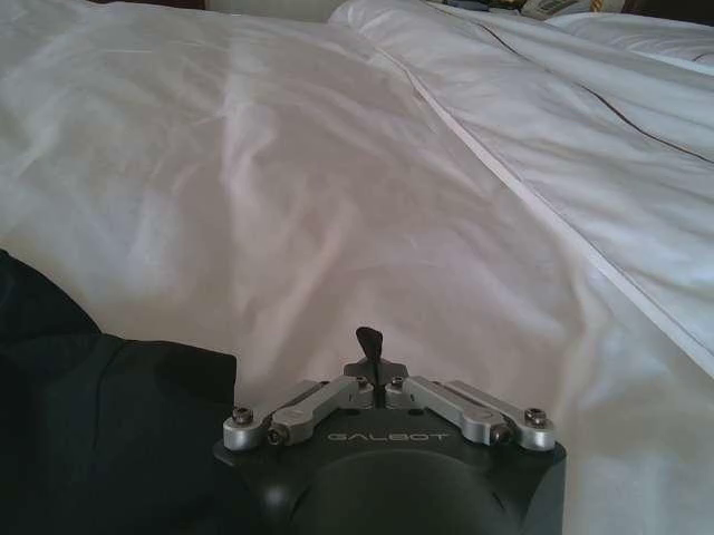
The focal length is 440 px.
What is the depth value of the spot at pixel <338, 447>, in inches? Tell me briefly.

It's about 4.7 in away.

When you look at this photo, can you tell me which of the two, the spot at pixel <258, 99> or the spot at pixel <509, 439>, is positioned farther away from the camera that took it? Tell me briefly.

That would be the spot at pixel <258, 99>.

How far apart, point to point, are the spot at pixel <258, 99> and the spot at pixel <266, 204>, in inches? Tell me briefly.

It comes to 9.5 in.

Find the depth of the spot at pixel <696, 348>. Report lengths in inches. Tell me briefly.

It's 10.7 in away.

